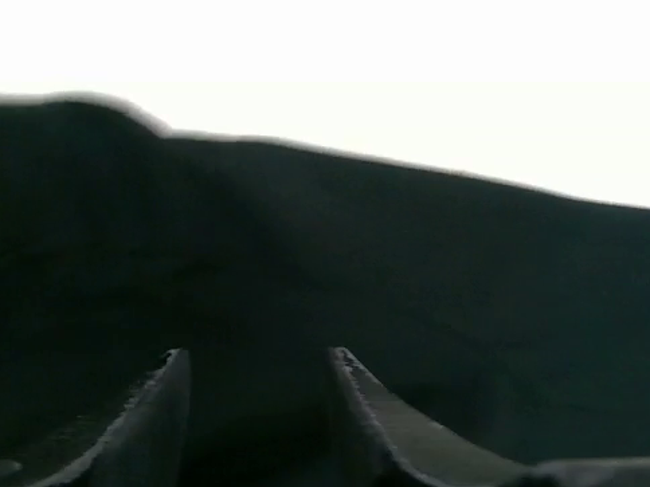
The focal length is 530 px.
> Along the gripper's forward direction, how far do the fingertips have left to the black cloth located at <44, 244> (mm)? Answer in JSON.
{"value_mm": 40}
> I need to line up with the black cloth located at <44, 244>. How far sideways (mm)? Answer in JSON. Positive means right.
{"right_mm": -71}
